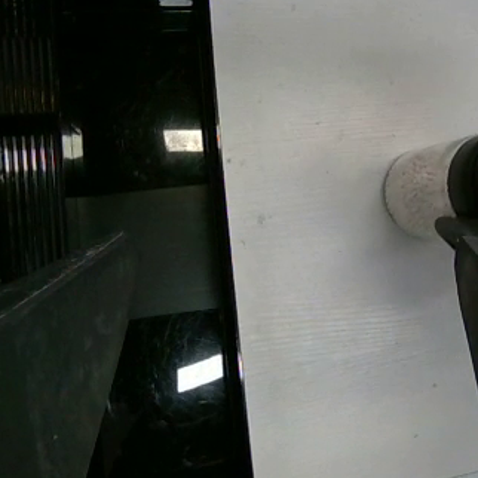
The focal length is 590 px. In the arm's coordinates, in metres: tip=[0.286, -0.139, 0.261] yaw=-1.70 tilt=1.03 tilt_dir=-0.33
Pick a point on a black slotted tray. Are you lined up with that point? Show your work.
Black slotted tray: at (147, 116)
Where the gripper would land if lowered straight down: (192, 248)
Offset right in the image ≈ -0.031 m
Offset up in the image ≈ 0.085 m
Image right, in the arm's axes = (cos(yaw), sin(yaw)) = (cos(-1.70), sin(-1.70)) = (-0.129, -0.992)
Image up, in the arm's axes = (-sin(yaw), cos(yaw)) = (0.992, -0.129)
Move = offset right × image right + offset up × image up = -0.031 × (-0.129, -0.992) + 0.085 × (0.992, -0.129) = (0.088, 0.020) m
New position = tip + move = (0.286, -0.139) + (0.088, 0.020) = (0.374, -0.119) m
Length of the move = √(0.088² + 0.020²) = 0.090 m
Lined up (within 0.02 m)? 0.090 ≥ 0.02, so no
